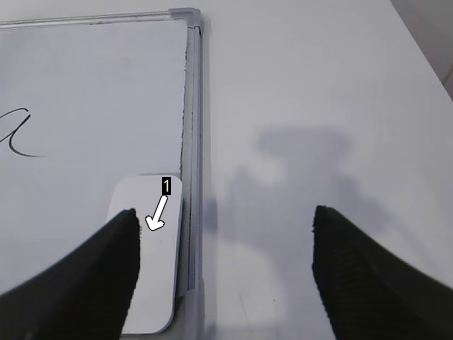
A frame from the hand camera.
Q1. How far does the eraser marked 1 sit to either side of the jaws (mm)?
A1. 57 left

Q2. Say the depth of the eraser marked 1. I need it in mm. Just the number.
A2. 284

